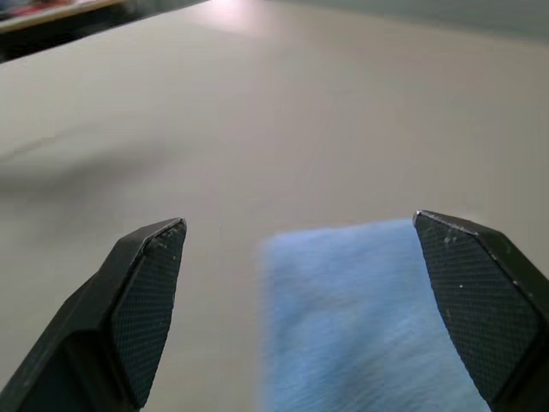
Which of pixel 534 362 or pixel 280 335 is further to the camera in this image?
pixel 280 335

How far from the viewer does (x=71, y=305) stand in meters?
0.062

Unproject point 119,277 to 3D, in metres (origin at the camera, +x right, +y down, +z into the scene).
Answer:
(-0.029, 0.014, 0.065)

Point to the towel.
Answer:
[370, 318]

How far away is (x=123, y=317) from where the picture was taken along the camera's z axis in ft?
0.205

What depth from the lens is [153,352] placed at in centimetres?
7.5

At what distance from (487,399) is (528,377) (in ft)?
0.040

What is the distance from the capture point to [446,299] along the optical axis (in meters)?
0.085

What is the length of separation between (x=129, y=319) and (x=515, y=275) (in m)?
0.074

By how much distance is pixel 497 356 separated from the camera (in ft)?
0.221

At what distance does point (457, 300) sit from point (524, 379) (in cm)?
2.1

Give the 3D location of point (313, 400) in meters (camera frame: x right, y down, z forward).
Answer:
(0.018, 0.082, 0.141)

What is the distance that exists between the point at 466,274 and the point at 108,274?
7.8cm

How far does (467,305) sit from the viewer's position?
3.01 inches

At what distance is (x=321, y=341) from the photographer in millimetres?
160

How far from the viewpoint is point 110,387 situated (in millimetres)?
63

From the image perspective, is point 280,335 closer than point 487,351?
No
